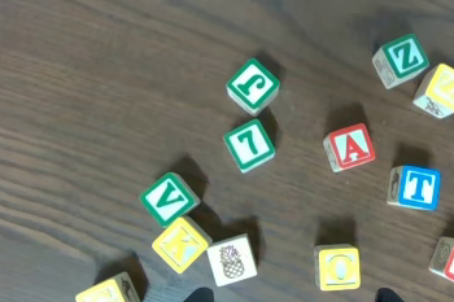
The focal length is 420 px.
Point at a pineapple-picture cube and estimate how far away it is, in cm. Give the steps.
Location: (230, 254)
Endpoints: (212, 266), (252, 254)
Size in pixels = √((252 − 212)² + (266 − 254)²) = 42 px
True size ≈ 3.0 cm
Depth = focal length × true size / size in pixels = 420 × 3.0 / 42 = 30.0 cm
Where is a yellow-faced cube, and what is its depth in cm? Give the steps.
Location: (180, 243)
Endpoints: (164, 260), (197, 227)
Size in pixels = √((197 − 164)² + (260 − 227)²) = 47 px
True size ≈ 3.3 cm
Depth = focal length × true size / size in pixels = 420 × 3.3 / 47 = 29.5 cm
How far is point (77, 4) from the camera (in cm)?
34.6
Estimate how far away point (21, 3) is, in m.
0.342
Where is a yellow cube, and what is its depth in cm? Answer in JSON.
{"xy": [446, 84], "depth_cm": 33.1}
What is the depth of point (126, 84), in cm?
34.3
